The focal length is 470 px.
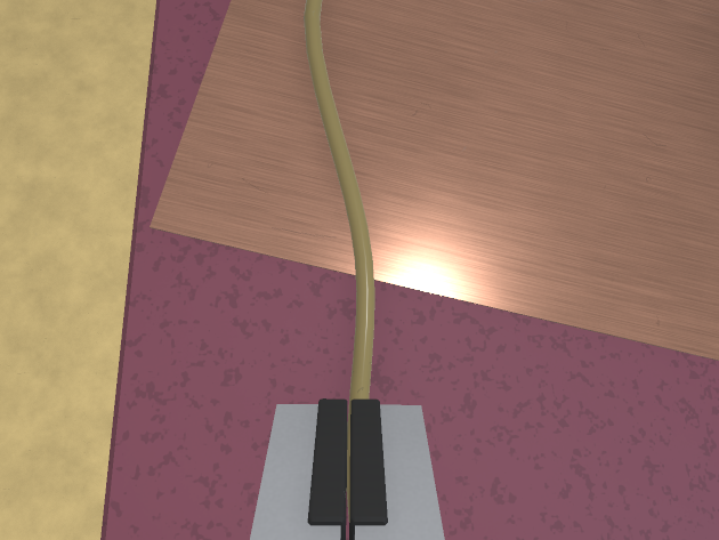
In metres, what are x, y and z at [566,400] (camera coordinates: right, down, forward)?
(0.063, 0.040, 0.144)

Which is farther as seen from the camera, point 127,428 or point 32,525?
point 32,525

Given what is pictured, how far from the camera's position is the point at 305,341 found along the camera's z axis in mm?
140

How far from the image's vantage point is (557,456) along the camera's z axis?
0.14 metres

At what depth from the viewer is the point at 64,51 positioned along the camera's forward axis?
1039 mm

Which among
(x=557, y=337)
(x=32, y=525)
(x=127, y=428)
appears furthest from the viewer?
(x=32, y=525)

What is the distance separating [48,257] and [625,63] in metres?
1.03

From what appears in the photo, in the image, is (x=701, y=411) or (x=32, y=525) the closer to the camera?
(x=701, y=411)

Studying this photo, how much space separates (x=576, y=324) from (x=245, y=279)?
104 mm

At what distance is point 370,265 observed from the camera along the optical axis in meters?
0.14

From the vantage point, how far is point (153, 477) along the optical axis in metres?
0.13

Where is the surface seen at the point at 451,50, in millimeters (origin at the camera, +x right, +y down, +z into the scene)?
(33, -80, 172)

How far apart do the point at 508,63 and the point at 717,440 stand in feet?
0.47

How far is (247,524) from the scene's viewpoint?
0.13m

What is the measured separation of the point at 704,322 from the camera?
0.15m

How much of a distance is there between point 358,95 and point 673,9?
135 mm

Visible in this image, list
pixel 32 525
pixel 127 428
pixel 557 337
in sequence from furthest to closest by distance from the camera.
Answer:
pixel 32 525, pixel 557 337, pixel 127 428

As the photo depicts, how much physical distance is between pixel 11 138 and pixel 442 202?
3.721ft

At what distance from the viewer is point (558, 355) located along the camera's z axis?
14.8 cm

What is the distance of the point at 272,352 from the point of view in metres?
0.14

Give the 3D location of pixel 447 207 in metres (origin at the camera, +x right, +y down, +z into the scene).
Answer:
(0.029, -0.021, 0.156)

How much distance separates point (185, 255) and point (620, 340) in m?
0.14
